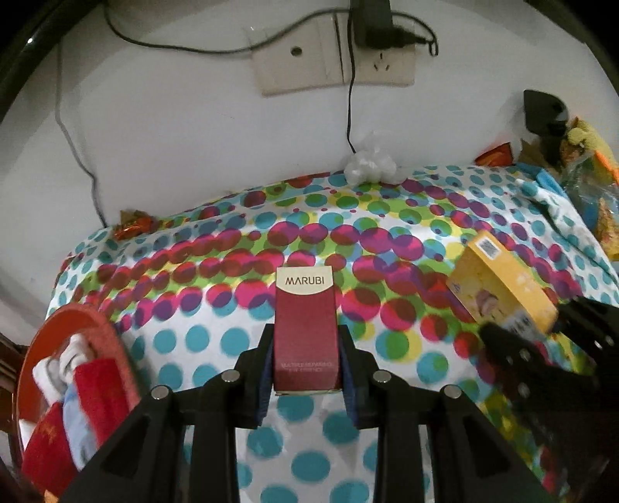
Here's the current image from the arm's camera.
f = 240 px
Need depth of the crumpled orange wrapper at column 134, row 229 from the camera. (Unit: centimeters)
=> 26.9 cm
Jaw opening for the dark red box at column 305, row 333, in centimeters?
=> 2.8 cm
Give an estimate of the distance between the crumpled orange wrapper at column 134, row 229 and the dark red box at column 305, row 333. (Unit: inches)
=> 12.0 in
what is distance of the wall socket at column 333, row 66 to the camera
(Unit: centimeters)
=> 17.1 cm
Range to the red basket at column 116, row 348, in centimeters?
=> 13.1 cm
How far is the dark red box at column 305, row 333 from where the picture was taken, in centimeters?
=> 10.1 cm
